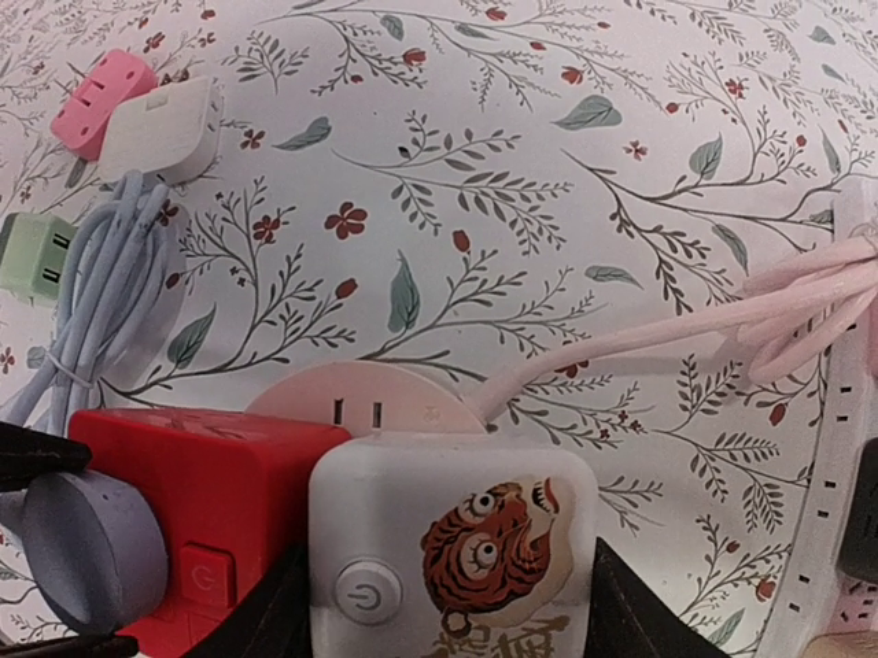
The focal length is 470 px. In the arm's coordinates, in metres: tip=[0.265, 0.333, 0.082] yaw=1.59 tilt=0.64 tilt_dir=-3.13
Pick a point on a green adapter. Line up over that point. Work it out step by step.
Green adapter: pixel (37, 267)
Going straight down, the gripper lands at: (446, 567)
Gap right in the image ~ -0.193 m
Gap up in the image ~ 0.099 m
Image right, in the arm's axes = (cos(yaw), sin(yaw)) = (cos(1.59), sin(1.59)) = (-0.019, 1.000)
Image up, in the arm's axes = (-sin(yaw), cos(yaw)) = (-1.000, -0.019)
Move = gap right * image right + gap up * image up = -0.193 * (-0.019, 1.000) + 0.099 * (-1.000, -0.019) = (-0.095, -0.195) m
Goal = tip + move = (0.265, 0.333) + (-0.095, -0.195) = (0.170, 0.138) m
Length of the move = sqrt((-0.095)**2 + (-0.195)**2) = 0.217 m
Lined up to begin with (within 0.02 m)? 0.217 >= 0.02, so no
